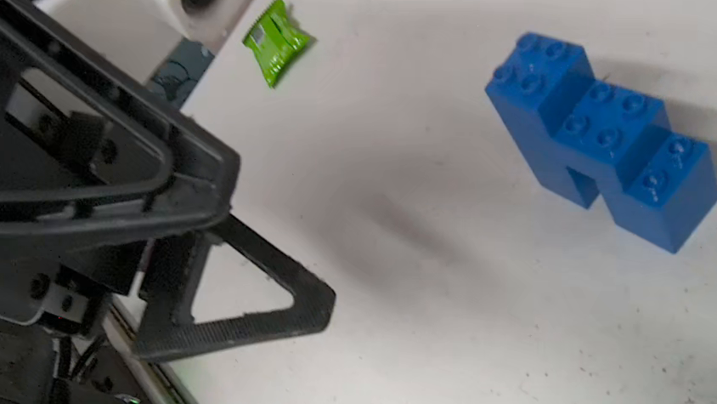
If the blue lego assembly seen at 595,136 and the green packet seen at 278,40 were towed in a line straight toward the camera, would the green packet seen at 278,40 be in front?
no

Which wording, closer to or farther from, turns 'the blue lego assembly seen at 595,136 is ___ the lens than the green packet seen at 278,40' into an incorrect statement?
farther from

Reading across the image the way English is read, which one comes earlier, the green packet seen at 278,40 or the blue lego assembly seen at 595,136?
the green packet

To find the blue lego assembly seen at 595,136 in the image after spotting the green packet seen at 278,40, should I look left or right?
right

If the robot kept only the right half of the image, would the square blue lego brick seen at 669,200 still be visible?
yes

